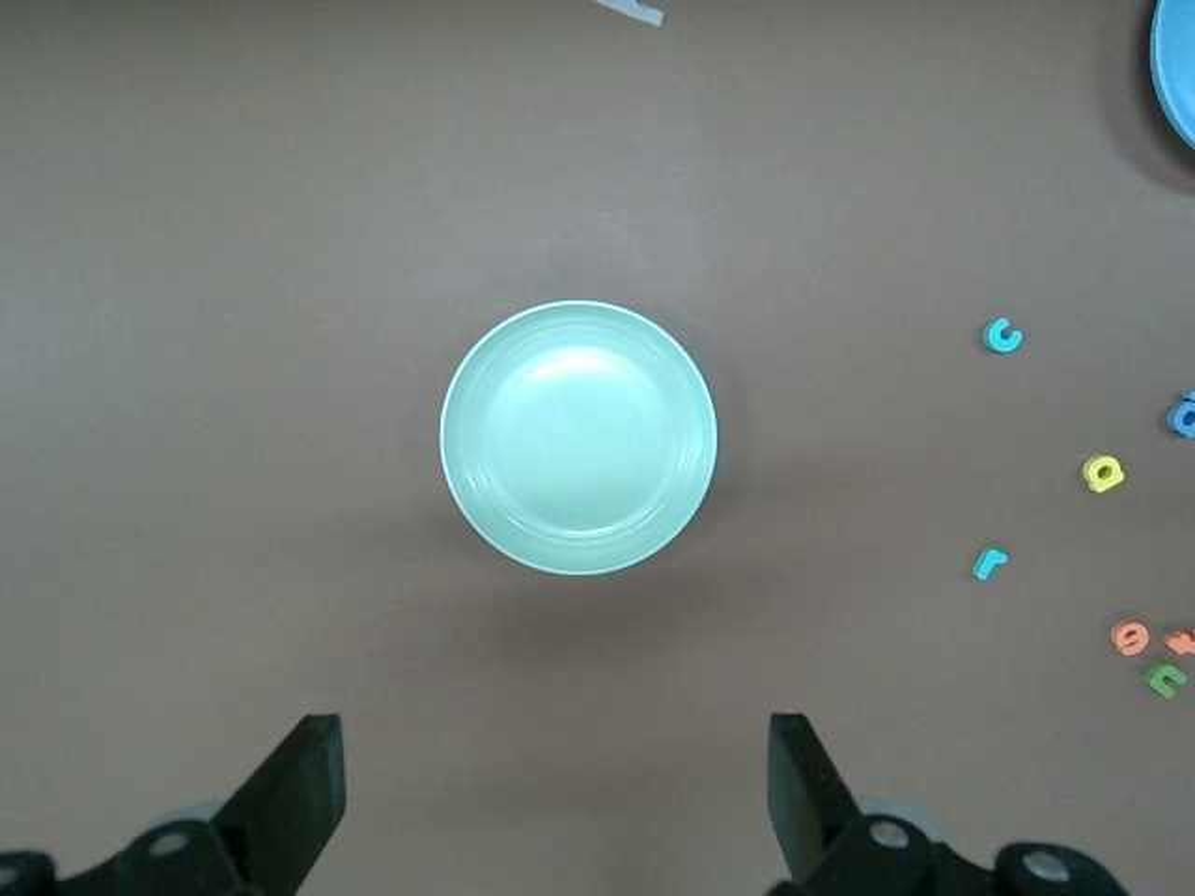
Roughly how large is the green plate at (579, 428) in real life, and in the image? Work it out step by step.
True span ≈ 19.6 cm
Edges: (441, 437), (716, 437)
Span in pixels = 716 - 441 = 275 px
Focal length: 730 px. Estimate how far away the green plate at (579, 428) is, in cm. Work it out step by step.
Distance from the camera = focal length · true span / span in pixels = 730 · 19.6 / 275 = 52.0 cm
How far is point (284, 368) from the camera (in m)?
0.53
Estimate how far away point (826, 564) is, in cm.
55.9
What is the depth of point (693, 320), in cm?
53.2
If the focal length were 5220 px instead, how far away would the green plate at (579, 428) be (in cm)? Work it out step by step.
Distance from the camera = focal length · true span / span in pixels = 5220 · 19.6 / 275 = 372.0 cm
